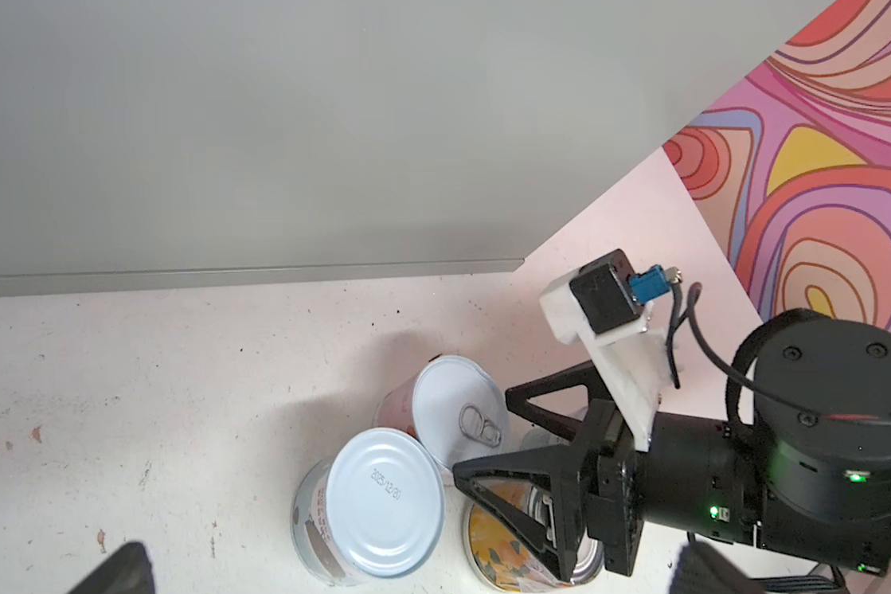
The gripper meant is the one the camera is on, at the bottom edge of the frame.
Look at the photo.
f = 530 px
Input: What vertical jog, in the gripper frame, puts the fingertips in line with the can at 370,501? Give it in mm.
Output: down 152
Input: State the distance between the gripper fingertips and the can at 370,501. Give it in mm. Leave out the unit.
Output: 215
